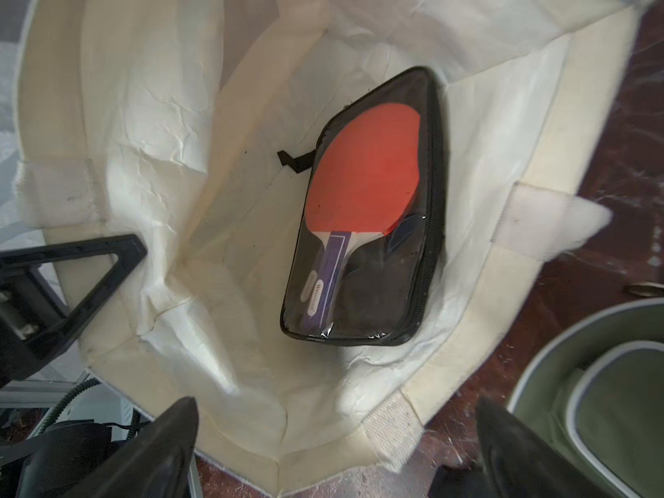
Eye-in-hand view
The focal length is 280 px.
Query: If the gripper had to move its fingertip point to the red paddle, what x, y, z displacement in metres along the camera axes (x right, y down, z forward) would that be?
Result: [0.028, -0.106, 0.179]
